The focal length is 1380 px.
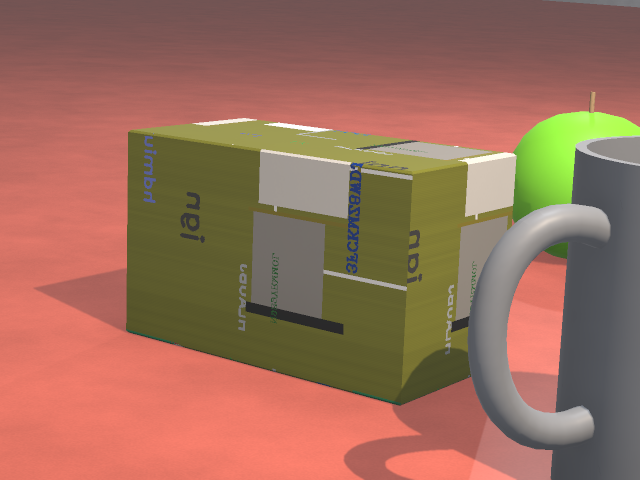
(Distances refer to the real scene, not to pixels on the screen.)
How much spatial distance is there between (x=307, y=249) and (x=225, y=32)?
2105 millimetres

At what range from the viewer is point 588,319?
0.37 metres

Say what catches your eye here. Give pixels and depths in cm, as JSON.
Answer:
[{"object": "mug", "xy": [588, 321], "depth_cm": 36.6}]

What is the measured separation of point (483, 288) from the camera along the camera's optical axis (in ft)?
1.14

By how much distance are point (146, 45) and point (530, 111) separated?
2.912ft

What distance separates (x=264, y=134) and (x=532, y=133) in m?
0.21

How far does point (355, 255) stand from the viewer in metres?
0.46

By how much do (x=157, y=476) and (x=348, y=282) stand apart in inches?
4.16

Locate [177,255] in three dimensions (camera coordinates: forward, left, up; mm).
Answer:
(506, 52, -6)

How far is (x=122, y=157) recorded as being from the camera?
3.183 feet

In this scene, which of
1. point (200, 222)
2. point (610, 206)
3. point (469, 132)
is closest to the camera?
point (610, 206)

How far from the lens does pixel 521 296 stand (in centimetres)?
61.0

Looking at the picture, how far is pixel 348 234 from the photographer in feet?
1.50

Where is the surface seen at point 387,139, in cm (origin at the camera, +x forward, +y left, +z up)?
(51.3, -2.5, 3.7)

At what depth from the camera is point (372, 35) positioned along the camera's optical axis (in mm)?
2620

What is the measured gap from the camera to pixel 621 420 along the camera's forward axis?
0.36 metres

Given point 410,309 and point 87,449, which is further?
point 410,309
